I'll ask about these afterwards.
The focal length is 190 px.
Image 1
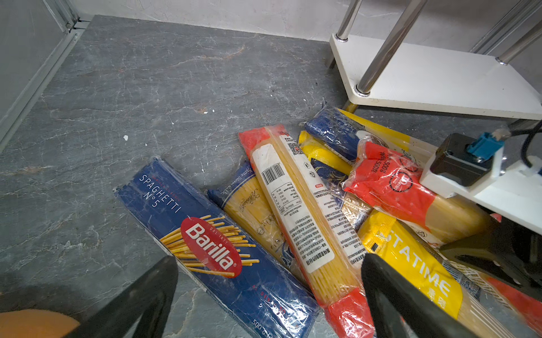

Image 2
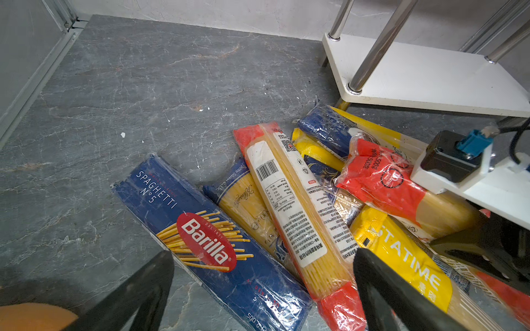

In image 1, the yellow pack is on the right.
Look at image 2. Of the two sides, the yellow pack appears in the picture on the right.
